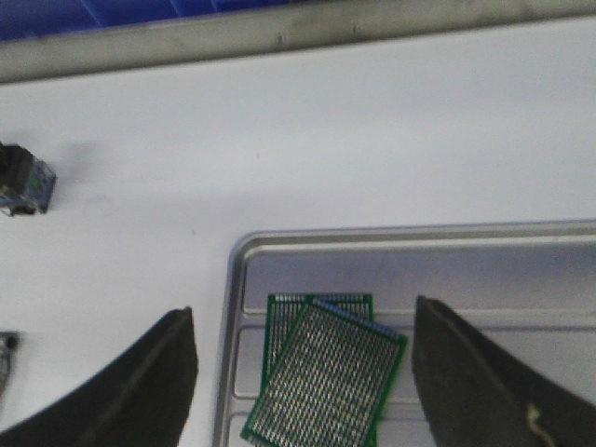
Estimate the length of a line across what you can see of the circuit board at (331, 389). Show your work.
True span ≈ 5.9 cm
Endpoints: (273, 367), (381, 409)
Apparent span = sqrt((381 - 273)^2 + (409 - 367)^2) = 116 px
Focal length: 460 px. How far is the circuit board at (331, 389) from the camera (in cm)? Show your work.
Depth = focal length * true span / apparent span = 460 * 5.9 / 116 = 23.4 cm
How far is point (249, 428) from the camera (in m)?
0.235
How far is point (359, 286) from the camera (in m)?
0.262
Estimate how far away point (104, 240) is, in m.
0.308
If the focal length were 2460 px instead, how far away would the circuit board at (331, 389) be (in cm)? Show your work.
Depth = focal length * true span / apparent span = 2460 * 5.9 / 116 = 125.1 cm
